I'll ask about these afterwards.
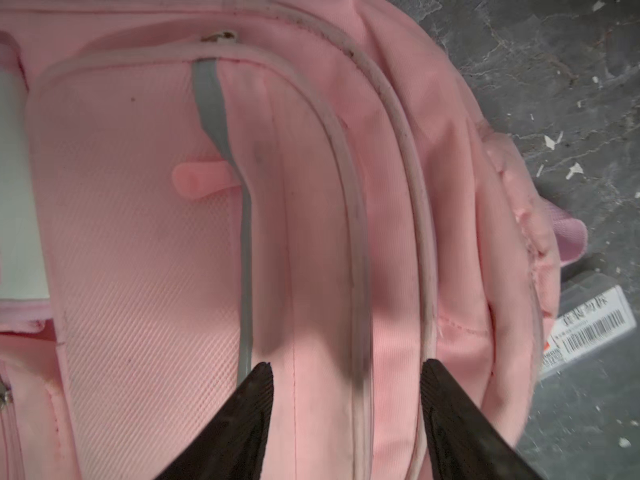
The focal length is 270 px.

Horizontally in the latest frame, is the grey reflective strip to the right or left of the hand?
Left

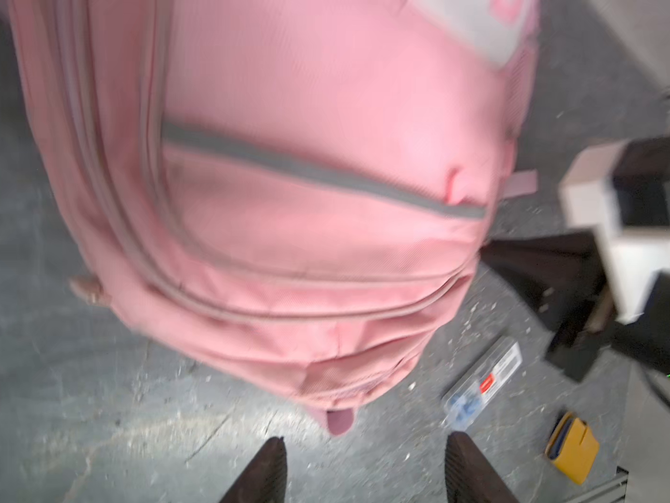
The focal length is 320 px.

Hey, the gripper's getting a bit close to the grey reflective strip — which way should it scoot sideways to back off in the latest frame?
Right

